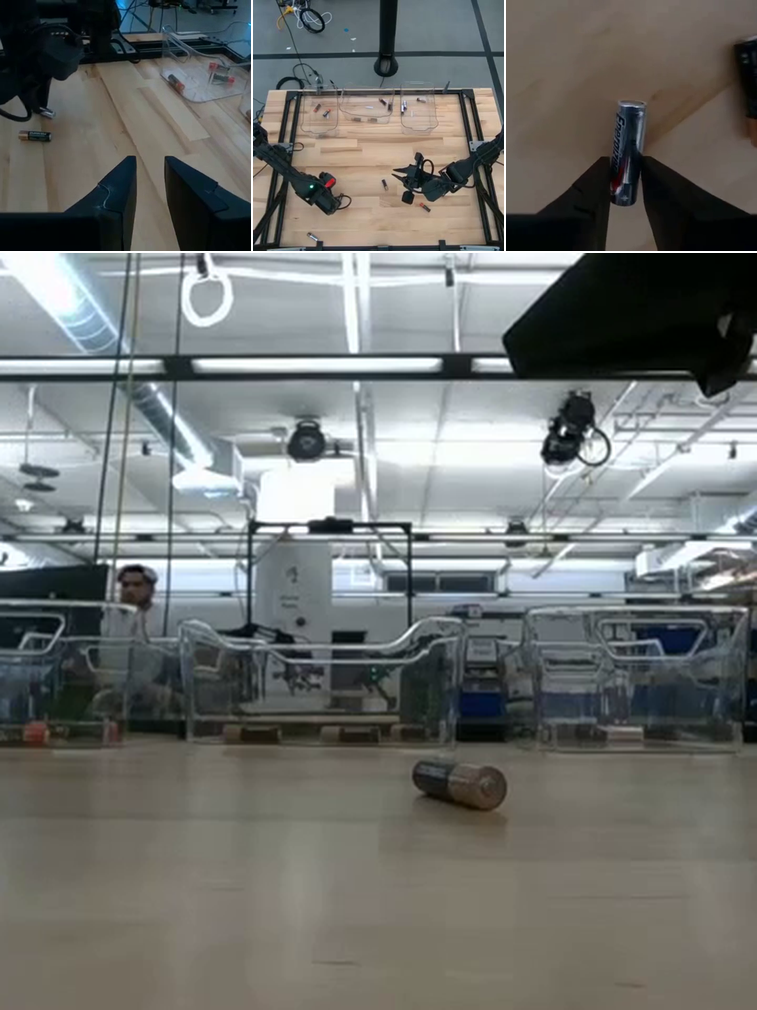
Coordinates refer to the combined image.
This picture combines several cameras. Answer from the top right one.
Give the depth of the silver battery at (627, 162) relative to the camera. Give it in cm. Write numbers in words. nine centimetres
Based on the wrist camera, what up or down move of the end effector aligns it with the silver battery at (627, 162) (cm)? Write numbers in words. up by one centimetre
